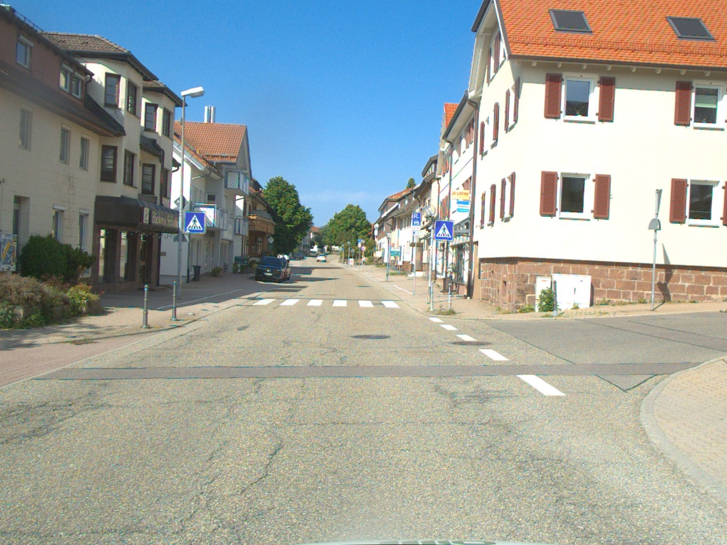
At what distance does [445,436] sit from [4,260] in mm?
18365

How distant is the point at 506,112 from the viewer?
25120 mm

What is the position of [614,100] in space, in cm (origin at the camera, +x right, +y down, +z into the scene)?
(765, -502, 2207)

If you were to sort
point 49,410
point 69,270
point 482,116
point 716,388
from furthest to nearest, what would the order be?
1. point 482,116
2. point 69,270
3. point 716,388
4. point 49,410

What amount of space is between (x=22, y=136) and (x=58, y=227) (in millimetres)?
3783

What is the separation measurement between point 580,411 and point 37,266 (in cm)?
1987

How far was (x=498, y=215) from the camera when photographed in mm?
25660

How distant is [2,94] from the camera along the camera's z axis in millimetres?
21130

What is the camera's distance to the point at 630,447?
6092 millimetres

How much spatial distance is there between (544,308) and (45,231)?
637 inches

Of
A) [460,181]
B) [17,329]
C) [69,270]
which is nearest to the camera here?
[17,329]

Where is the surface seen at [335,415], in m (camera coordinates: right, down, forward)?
(-0.28, 1.36, 7.34)

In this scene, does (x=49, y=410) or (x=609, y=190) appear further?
(x=609, y=190)

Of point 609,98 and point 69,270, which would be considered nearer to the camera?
point 609,98

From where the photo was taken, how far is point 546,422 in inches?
275

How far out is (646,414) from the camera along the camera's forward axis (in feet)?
24.1

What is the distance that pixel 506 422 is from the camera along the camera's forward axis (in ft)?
22.7

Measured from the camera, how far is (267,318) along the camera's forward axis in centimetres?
2065

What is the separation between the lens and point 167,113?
3664 centimetres

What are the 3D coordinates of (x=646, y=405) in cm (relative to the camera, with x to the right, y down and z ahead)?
(304, 137, 775)

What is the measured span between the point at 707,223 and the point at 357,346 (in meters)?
14.0

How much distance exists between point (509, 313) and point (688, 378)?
12.7m

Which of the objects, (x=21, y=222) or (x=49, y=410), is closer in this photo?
(x=49, y=410)
